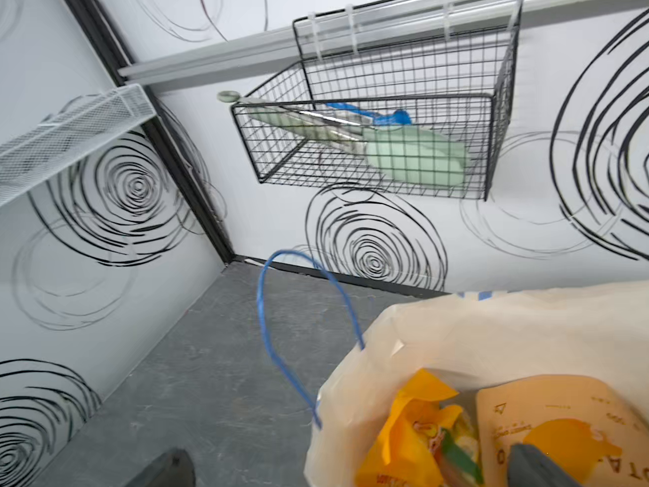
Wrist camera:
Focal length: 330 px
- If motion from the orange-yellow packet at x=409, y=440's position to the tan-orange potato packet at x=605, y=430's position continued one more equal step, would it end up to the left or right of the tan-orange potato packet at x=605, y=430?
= right
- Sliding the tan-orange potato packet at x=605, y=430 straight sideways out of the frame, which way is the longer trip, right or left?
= left
